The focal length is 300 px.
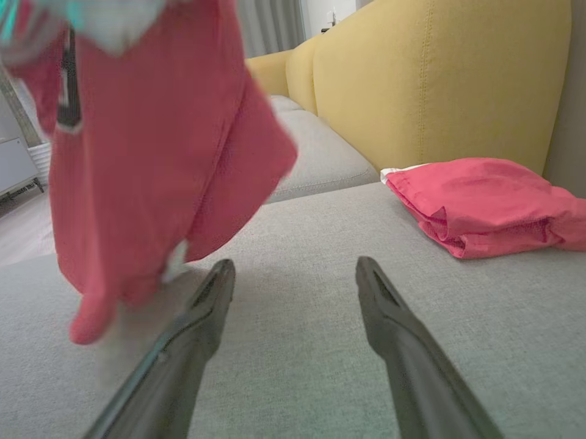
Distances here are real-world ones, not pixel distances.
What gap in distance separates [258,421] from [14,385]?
7.94 inches

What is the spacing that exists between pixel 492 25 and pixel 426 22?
10.7 cm

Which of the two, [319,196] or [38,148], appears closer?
[319,196]

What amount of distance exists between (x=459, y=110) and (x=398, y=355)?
1.992 ft

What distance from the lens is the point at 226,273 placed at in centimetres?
9.8

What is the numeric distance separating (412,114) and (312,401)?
56.9 cm

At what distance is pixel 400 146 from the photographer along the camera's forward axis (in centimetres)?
65.3

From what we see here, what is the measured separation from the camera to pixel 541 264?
247 millimetres

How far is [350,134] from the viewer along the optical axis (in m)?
0.985

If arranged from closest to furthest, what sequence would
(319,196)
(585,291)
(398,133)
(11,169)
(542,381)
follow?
1. (542,381)
2. (585,291)
3. (319,196)
4. (398,133)
5. (11,169)

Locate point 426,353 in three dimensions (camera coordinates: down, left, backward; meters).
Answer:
(0.033, -0.033, -0.071)

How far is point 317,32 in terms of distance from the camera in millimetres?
2595

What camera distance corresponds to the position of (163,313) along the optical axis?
0.256 m

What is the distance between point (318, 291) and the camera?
25.4 centimetres

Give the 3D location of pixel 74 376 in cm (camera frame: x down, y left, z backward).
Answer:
(11.9, 16.6, -21.4)

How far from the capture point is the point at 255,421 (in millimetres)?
169

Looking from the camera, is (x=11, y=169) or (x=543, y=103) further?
(x=11, y=169)

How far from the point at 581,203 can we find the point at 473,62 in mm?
378

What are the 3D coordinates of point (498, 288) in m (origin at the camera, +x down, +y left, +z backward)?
(0.054, -0.161, -0.230)

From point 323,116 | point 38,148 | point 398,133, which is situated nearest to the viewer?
point 398,133

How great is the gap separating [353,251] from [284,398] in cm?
15.9

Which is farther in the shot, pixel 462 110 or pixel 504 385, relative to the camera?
pixel 462 110

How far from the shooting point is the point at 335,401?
0.567ft
